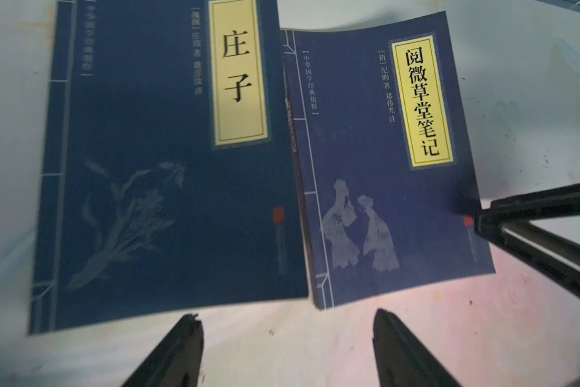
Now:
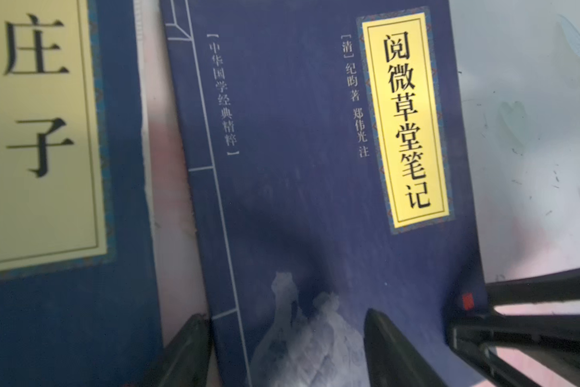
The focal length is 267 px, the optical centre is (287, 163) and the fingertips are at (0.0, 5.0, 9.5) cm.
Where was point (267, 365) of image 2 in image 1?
[331, 225]
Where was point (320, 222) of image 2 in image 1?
[363, 154]
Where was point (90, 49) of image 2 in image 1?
[259, 41]
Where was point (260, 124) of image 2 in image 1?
[330, 99]
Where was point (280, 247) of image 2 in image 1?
[339, 166]
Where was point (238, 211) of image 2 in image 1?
[317, 144]
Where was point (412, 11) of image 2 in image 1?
[424, 35]
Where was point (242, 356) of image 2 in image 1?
[318, 216]
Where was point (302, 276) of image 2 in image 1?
[352, 184]
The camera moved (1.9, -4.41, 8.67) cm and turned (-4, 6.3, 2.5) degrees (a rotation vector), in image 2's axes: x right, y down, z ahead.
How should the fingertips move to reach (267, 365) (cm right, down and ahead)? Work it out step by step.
Match in image 1: (331, 225)
Lens distortion: small
With the camera's turn undone = (331, 225) rotated by (4, -6.3, -2.5) degrees = (303, 204)
Parallax in y = 204 - 365 = -161 px
Pixels from centre = 204 - 163 = 41 px
Depth = (focal length · move down - pixels from centre · move ahead) / parallax = (267 · (-4.41) - 41 · 8.67) / (-161) = (-1177.47 - 355.47) / (-161) = -1532.94 / (-161) = 9.5 cm
Right of the camera ≈ -0.7 cm
Down from the camera ≈ 6.7 cm
From the fingertips = (right, down, depth) - fingertips = (-0.7, 6.7, 9.5) - (0.0, 5.0, 9.5) = (-0.7, 1.7, 0.0) cm
Between the fingers? maybe
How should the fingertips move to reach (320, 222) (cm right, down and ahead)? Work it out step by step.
Match in image 1: (363, 154)
Lens distortion: small
With the camera's turn undone = (363, 154) rotated by (4, -6.3, -2.5) degrees = (332, 133)
Parallax in y = 133 - 222 = -89 px
Pixels from centre = 133 - 163 = -30 px
Depth = (focal length · move down - pixels from centre · move ahead) / parallax = (267 · (-4.41) - (-30) · 8.67) / (-89) = (-1177.47 - (-260.1)) / (-89) = -917.37 / (-89) = 10.3 cm
Right of the camera ≈ 1.3 cm
Down from the camera ≈ 2.1 cm
From the fingertips = (right, down, depth) - fingertips = (1.3, 2.1, 10.3) - (0.0, 5.0, 9.5) = (1.3, -2.9, 0.8) cm
Between the fingers? no
